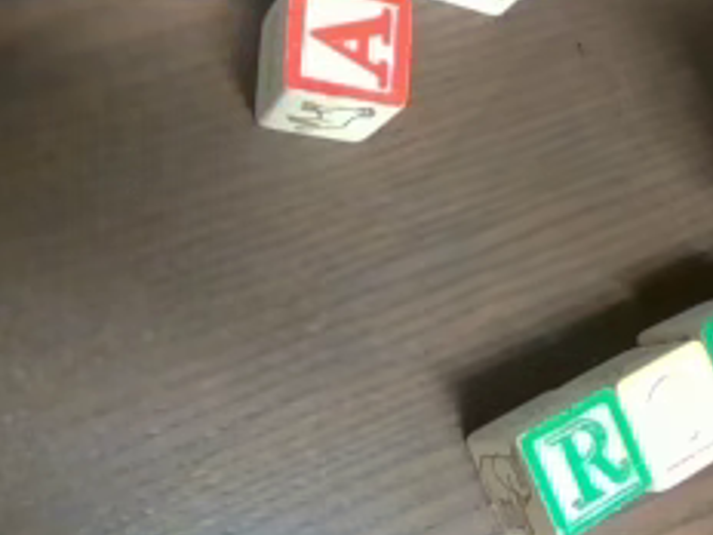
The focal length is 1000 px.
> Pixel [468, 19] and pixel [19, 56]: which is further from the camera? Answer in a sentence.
I think pixel [468, 19].
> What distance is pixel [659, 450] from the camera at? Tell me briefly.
Somewhere near 9.6 inches.
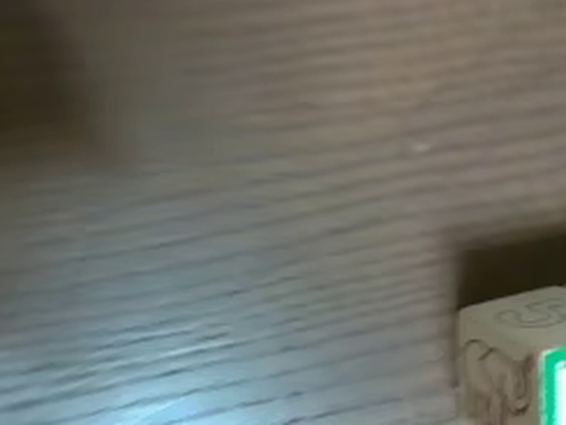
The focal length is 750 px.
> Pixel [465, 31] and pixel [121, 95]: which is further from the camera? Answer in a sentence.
I think pixel [465, 31].
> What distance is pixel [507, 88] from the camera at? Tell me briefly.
Somewhere near 6.9 inches.
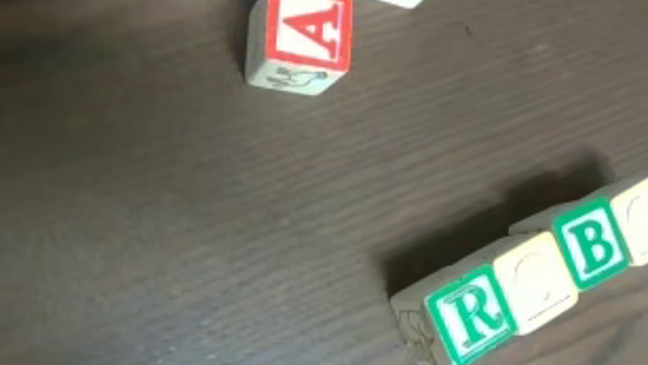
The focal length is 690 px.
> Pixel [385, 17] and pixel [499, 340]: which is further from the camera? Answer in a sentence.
I think pixel [385, 17].
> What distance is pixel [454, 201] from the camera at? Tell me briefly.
Somewhere near 10.9 inches.
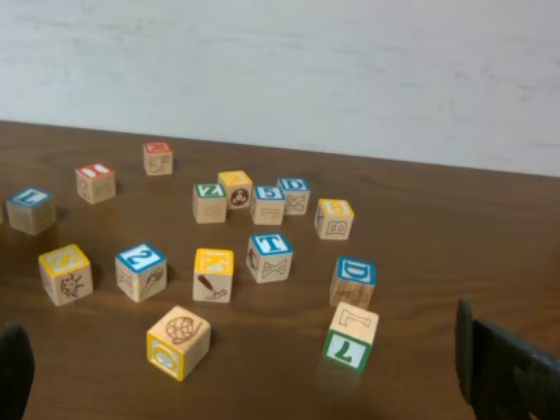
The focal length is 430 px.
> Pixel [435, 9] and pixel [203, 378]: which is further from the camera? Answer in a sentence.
I think pixel [435, 9].
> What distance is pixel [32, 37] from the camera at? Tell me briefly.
Somewhere near 20.4 inches.
